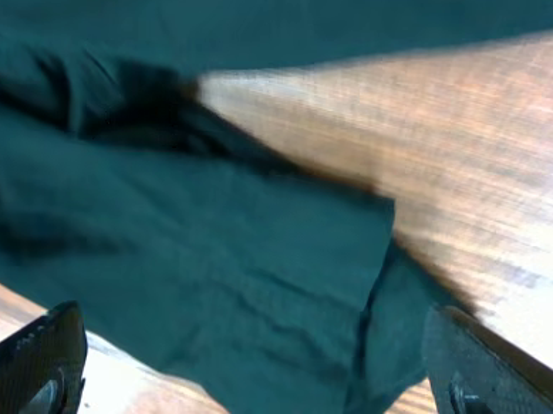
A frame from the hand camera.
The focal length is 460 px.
need to line up on the dark fabric at pixel (30, 16), how much each way
a. 12.2 centimeters left, then 3.9 centimeters up
b. 12.2 centimeters left, then 3.9 centimeters down
c. 12.2 centimeters right, then 3.9 centimeters up
d. 12.2 centimeters right, then 3.9 centimeters down
Answer: a
Along the line the hand is pointing, how far ahead of the fingertips does the dark fabric at pixel (30, 16) lie?
a. 17.3 centimeters
b. 10.2 centimeters
c. 3.5 centimeters
d. 6.0 centimeters
Answer: a
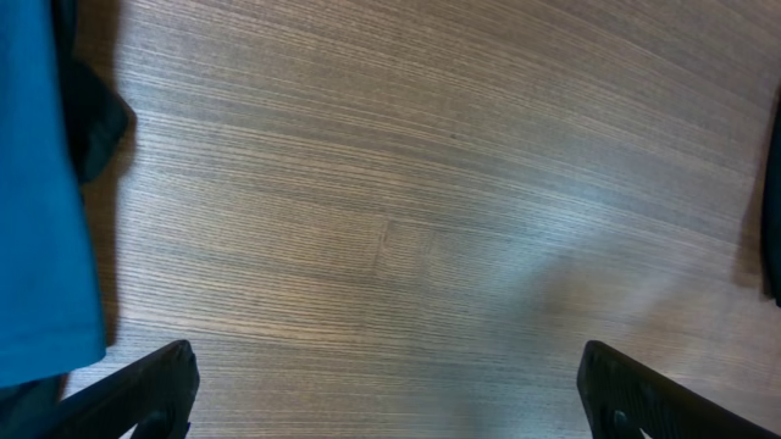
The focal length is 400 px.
Along the line the hand is pointing, how far ahead of the fingertips does the deep-blue garment at pixel (53, 339) lie?
a. 18.5 centimeters
b. 9.7 centimeters
Answer: b
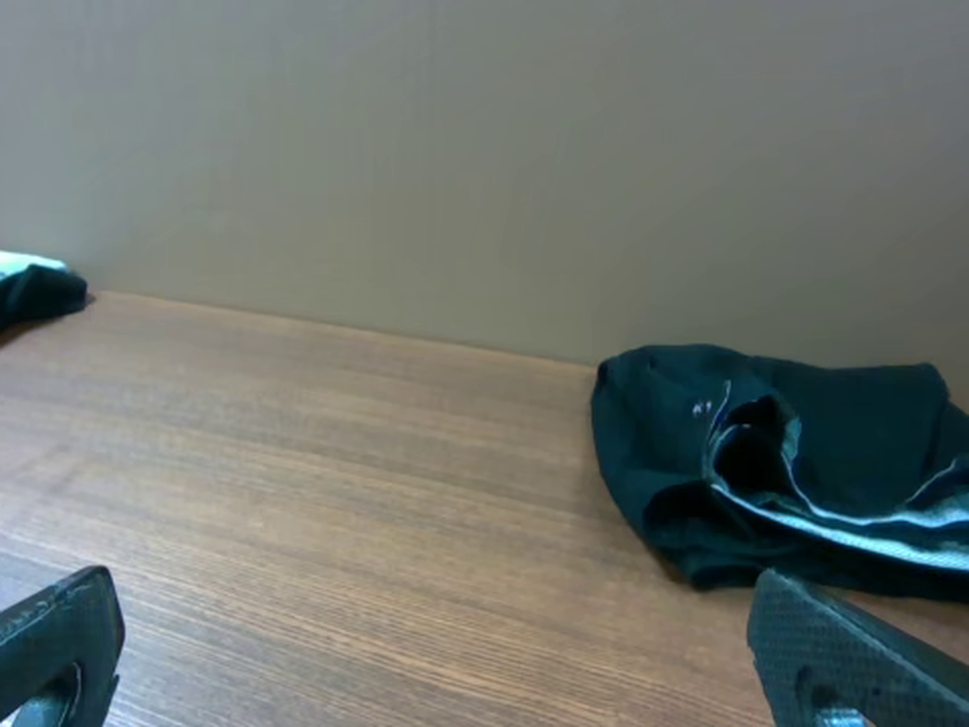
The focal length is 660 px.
Along the line the hand is pointing, how far ahead of the fingertips does the black fabric at pixel (719, 417) lie?
a. 26.8 centimeters
b. 42.9 centimeters
c. 16.8 centimeters
d. 68.6 centimeters
Answer: a
